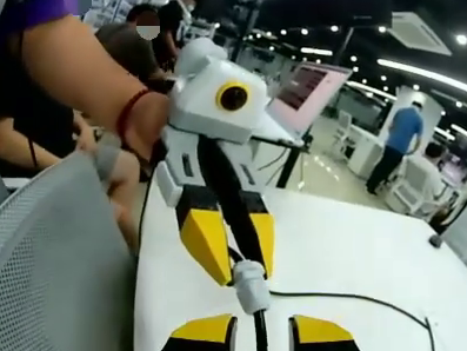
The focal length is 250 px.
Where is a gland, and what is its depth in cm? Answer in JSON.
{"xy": [249, 287], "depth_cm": 13.7}
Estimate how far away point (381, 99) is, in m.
5.151
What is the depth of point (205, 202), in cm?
16.3
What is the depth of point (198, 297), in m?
0.323
